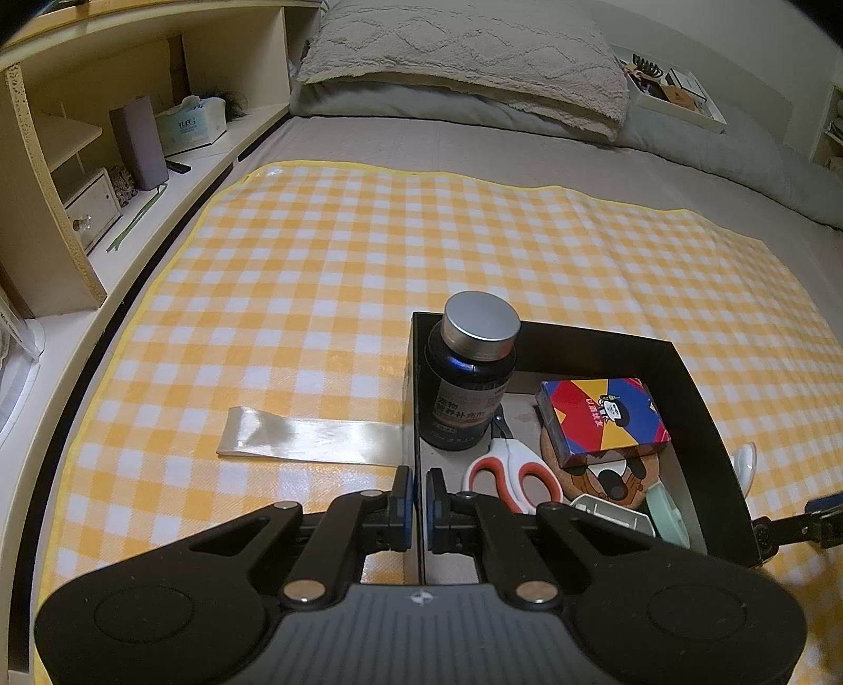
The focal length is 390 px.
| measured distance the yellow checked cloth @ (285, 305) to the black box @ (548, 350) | 0.219 meters |
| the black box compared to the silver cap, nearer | The silver cap |
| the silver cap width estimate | 0.038 meters |
